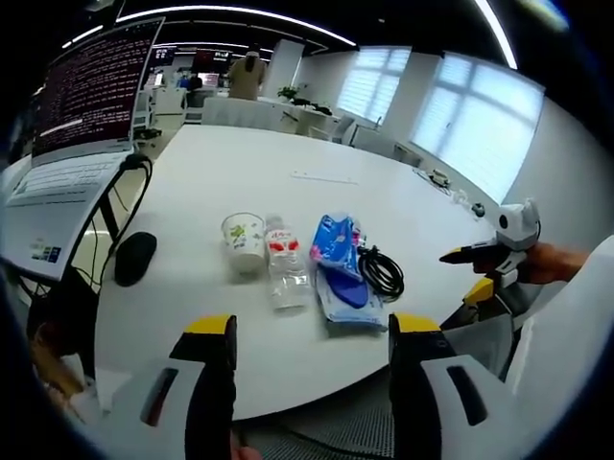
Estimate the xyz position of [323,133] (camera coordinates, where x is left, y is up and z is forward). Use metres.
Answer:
(-0.141, 1.260, 2.490)

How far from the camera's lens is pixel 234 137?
2.647ft

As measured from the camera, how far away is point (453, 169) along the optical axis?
2.113 metres

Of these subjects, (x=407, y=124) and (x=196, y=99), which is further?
(x=407, y=124)

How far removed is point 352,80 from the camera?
3539 mm

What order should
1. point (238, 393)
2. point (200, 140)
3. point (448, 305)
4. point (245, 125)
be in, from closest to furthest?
point (238, 393)
point (448, 305)
point (200, 140)
point (245, 125)

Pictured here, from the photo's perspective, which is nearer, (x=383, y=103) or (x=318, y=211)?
(x=318, y=211)

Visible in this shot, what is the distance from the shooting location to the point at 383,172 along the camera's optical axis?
105.3 cm

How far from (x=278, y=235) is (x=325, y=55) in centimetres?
624.6

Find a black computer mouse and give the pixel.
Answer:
[134,258]

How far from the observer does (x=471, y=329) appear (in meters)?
0.236

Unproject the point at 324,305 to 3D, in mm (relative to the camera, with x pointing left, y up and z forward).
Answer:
(-17, -114, 285)

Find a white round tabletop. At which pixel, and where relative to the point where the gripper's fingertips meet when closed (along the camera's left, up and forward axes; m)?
[317,192], offset (-0.014, 0.158, 0.471)

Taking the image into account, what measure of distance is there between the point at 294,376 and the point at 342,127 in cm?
294.2

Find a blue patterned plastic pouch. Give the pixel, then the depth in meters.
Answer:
(339, 251), 0.359 meters

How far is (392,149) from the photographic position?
176.3 cm

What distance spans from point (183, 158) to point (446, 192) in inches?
70.13

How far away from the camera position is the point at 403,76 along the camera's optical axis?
2.463 meters

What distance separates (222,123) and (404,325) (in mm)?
1250

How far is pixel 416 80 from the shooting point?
7.461 feet

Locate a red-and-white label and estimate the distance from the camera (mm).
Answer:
(281, 245), 298 mm
